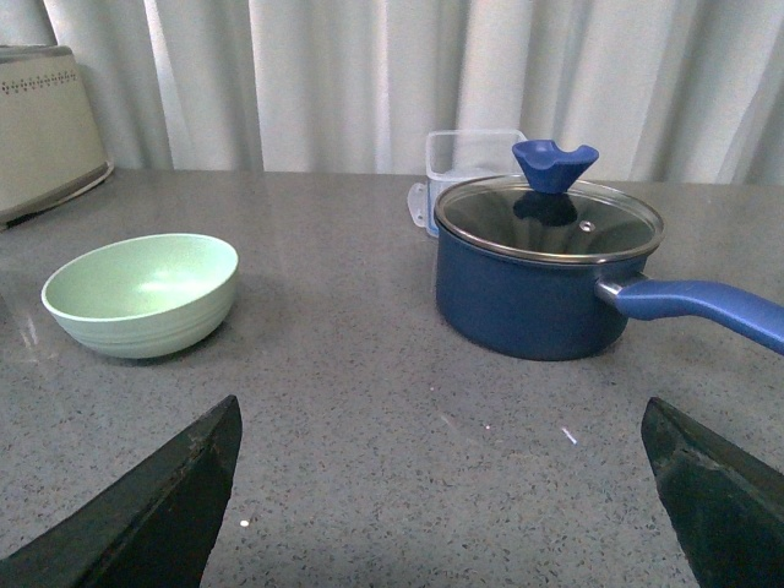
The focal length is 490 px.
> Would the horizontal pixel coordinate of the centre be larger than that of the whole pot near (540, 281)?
no
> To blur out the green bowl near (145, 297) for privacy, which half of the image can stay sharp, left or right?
right
